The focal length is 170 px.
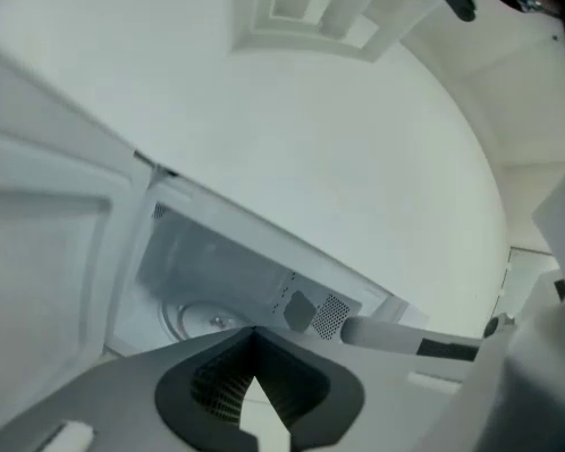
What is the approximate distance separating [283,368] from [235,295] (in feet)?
1.230

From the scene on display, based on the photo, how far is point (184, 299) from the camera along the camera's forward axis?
29.6cm

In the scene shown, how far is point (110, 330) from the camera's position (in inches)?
4.56

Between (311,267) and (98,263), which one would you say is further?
(311,267)

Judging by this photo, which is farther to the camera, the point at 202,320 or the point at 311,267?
the point at 202,320

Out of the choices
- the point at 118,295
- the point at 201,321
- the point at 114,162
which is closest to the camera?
the point at 114,162

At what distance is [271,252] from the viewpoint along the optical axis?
16.9 centimetres

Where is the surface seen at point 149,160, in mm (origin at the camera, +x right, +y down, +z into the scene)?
(-102, -55, 108)

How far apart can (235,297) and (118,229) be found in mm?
360

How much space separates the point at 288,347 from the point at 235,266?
0.360 meters

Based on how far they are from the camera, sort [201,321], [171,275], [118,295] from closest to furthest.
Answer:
[118,295]
[201,321]
[171,275]

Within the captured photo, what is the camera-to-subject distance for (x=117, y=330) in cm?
12.6

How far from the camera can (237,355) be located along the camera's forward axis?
78 millimetres

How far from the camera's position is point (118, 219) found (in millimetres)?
97

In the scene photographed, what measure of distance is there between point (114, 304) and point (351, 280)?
0.898 feet

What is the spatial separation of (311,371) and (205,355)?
1.92 inches

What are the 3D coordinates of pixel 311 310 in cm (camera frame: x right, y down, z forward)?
(5.7, 15.4, 29.1)

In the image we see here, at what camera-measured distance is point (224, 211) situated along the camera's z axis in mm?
154

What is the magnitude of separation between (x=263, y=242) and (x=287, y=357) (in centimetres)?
11.0

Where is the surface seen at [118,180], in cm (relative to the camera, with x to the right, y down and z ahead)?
(-10.6, -3.4, 8.2)

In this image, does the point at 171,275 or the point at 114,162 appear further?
the point at 171,275

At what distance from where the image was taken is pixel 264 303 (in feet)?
1.393

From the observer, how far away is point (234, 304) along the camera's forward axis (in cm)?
39.1
